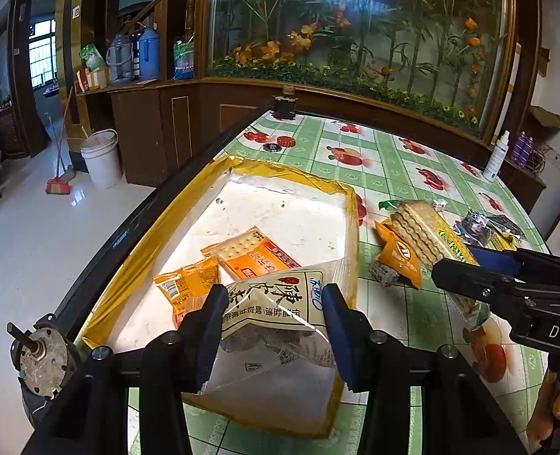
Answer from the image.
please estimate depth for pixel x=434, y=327 8.3 inches.
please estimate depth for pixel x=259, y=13 38.4 inches.
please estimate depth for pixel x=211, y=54 45.9 inches.
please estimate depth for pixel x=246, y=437 5.1 inches.
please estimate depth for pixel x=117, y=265 8.6 inches.
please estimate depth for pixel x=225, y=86 48.0 inches.
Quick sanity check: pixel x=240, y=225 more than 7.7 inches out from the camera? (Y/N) Y.
